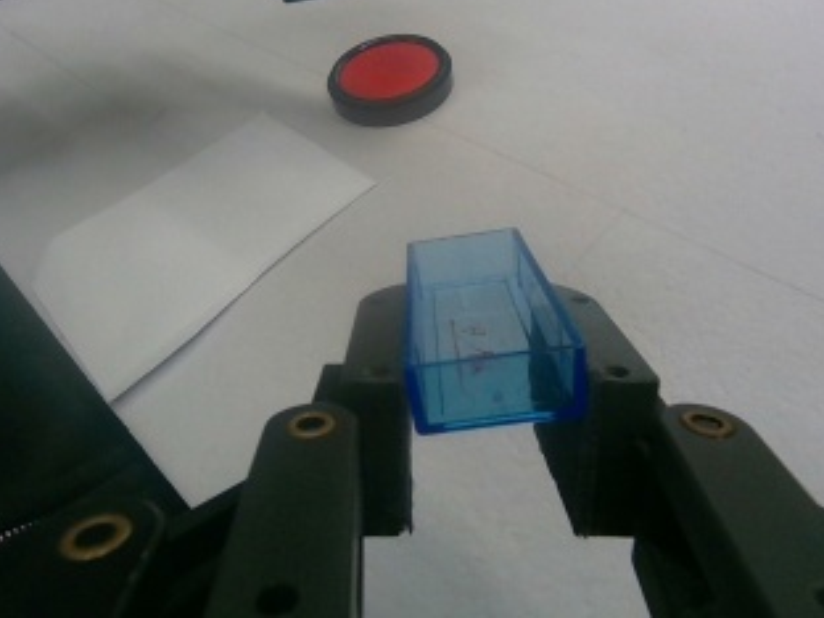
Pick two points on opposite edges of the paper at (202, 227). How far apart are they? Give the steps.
Real size ≈ 14.8 cm
Edges: (63, 335), (312, 143)
Apparent size = √((312 − 63)² + (335 − 143)²) = 314 px
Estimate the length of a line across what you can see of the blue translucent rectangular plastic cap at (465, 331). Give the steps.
Real size ≈ 2.5 cm
Edges: (406, 337), (572, 321)
Apparent size = √((572 − 406)² + (337 − 321)²) = 167 px
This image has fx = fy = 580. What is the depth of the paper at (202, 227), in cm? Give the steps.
Depth = focal length × real size ÷ apparent size = 580 × 14.8 ÷ 314 = 27.3 cm
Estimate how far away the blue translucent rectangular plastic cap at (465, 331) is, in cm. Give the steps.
Depth = focal length × real size ÷ apparent size = 580 × 2.5 ÷ 167 = 8.7 cm
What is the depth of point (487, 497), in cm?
18.1
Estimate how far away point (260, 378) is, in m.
0.22
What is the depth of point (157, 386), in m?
0.23
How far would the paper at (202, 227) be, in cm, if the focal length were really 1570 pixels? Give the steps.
Depth = focal length × real size ÷ apparent size = 1570 × 14.8 ÷ 314 = 74.0 cm
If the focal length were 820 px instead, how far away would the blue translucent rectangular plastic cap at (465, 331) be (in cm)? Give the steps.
Depth = focal length × real size ÷ apparent size = 820 × 2.5 ÷ 167 = 12.3 cm
